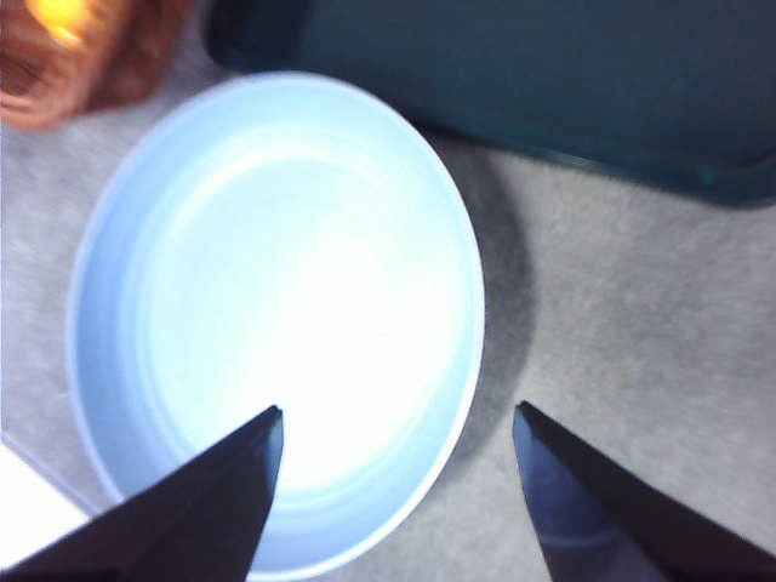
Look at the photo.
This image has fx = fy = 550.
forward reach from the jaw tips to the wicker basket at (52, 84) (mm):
136
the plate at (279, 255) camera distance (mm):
246
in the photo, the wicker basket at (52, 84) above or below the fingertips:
above
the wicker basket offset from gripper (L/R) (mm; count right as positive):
-142
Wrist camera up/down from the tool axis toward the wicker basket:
up
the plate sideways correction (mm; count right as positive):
-54
